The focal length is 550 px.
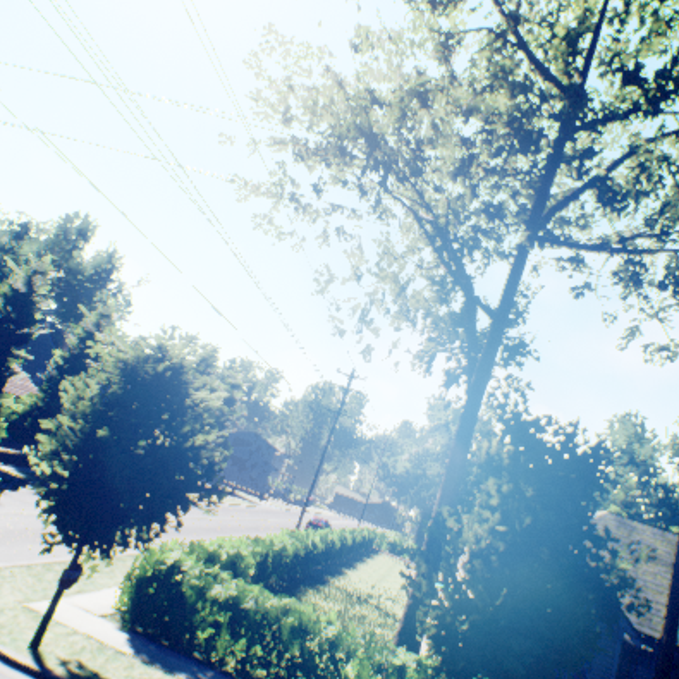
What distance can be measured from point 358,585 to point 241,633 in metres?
21.2

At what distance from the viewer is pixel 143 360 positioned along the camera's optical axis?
1186 centimetres

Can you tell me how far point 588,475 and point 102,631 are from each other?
34.8ft

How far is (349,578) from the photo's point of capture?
33.1 meters

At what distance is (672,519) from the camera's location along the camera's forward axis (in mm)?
70972

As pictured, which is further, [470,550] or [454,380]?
[454,380]

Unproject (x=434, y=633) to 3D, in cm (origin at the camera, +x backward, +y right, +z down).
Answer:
(-919, 161, 491)

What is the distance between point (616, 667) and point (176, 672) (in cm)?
1536

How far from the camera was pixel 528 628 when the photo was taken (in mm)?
8674

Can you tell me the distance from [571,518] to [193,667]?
859 centimetres

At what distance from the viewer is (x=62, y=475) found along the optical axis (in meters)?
10.6

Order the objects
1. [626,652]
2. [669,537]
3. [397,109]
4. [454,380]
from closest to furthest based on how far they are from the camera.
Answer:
[397,109], [454,380], [626,652], [669,537]

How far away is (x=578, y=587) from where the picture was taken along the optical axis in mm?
8103

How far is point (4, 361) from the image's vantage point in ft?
95.7

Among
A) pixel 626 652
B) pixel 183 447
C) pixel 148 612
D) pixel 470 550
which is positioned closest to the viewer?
pixel 470 550

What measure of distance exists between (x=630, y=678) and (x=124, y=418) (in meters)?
20.0

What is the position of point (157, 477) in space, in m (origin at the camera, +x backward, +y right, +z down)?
(-10.79, -3.46, 2.63)

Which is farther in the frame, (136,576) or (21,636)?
(136,576)

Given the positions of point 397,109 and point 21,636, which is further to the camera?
point 397,109

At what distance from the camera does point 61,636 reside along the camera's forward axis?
11.2 meters

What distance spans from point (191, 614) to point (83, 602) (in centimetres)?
293

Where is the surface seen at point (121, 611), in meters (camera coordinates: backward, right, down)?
(-13.77, -5.27, 6.61)

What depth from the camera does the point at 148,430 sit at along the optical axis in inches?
439
